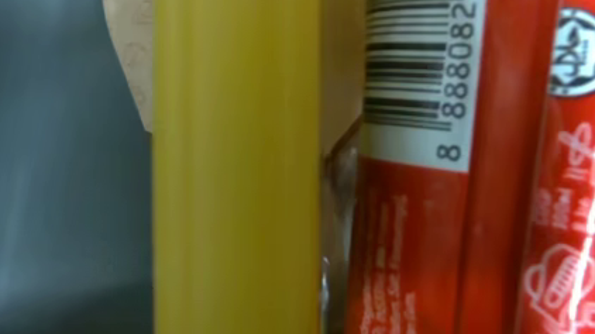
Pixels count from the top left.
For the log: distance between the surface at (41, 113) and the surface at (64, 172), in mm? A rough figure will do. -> 13
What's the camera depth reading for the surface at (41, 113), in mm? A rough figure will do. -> 102
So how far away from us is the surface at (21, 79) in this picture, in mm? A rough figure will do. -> 100
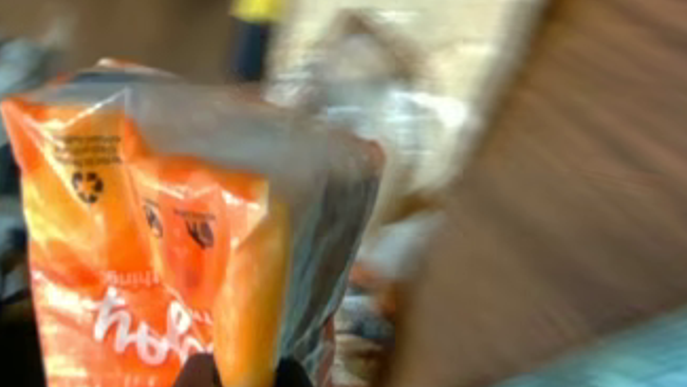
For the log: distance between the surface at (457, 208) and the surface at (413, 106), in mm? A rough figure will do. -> 37
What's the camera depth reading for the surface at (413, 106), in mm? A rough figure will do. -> 234
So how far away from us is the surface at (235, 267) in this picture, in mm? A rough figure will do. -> 80
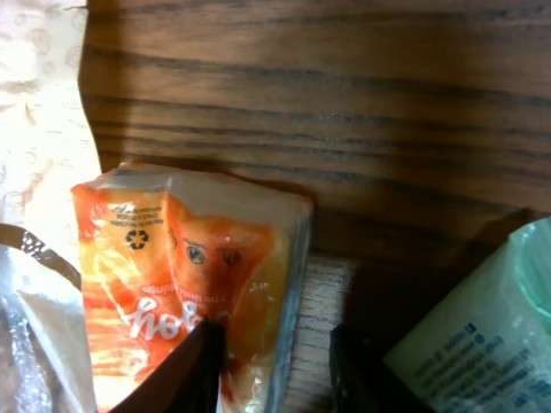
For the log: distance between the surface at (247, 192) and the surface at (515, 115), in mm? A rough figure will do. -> 60
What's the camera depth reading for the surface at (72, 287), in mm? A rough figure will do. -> 109
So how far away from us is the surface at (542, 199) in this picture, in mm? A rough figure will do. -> 78
